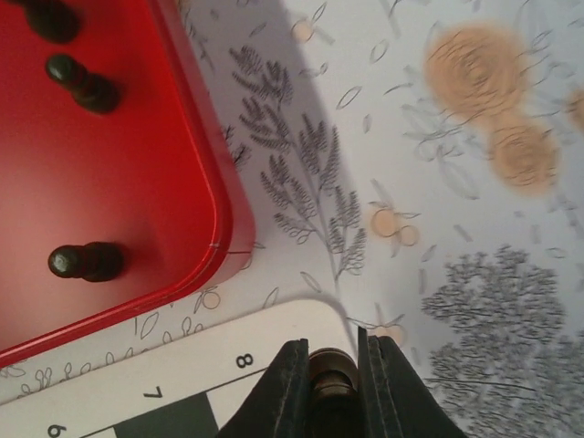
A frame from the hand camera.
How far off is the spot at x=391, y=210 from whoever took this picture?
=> 0.16 metres.
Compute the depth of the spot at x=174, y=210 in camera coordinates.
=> 0.16 metres.
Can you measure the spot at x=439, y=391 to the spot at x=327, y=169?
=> 0.10 metres.
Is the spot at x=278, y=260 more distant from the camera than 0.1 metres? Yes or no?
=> Yes.
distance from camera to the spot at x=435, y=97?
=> 0.16 metres.
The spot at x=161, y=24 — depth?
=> 0.12 metres.
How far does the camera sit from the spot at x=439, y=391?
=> 0.15 metres.
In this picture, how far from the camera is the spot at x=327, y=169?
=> 0.16 metres.
